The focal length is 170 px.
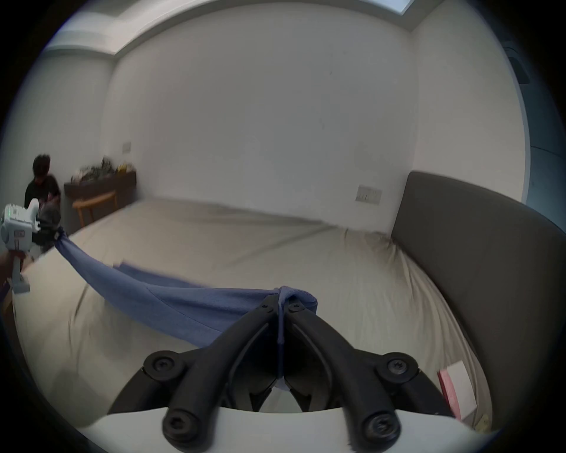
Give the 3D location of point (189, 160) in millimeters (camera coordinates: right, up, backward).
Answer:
(-710, 499, -1073)

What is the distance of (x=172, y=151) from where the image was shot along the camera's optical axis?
105.7 cm

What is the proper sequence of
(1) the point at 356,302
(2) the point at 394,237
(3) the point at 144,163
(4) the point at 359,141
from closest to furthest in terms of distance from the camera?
(1) the point at 356,302
(4) the point at 359,141
(2) the point at 394,237
(3) the point at 144,163

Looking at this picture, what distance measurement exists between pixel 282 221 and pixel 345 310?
691 mm

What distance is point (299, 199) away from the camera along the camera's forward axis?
109.5 cm

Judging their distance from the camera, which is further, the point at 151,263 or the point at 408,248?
the point at 408,248

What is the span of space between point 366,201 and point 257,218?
0.733m

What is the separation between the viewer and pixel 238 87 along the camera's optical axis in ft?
2.757

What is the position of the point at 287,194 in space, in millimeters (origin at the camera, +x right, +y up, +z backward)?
(31, 213, -1093)

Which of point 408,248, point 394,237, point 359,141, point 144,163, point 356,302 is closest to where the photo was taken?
point 356,302

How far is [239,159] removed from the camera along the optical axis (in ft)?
3.405

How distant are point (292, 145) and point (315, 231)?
21.71 inches

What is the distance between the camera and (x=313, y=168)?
1.006 m

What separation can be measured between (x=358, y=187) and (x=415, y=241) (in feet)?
1.627

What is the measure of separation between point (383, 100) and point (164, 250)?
58.67 inches

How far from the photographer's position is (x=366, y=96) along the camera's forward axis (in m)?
0.770

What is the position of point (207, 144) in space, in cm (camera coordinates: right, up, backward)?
(-53.6, 57.9, -101.6)

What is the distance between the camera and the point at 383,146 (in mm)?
880

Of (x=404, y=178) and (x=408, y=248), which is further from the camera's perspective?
(x=404, y=178)

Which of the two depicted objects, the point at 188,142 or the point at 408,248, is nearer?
the point at 408,248

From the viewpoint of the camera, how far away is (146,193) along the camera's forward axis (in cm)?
123.0

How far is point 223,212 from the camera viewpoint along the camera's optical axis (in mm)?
1050

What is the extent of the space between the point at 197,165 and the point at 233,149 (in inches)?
12.35
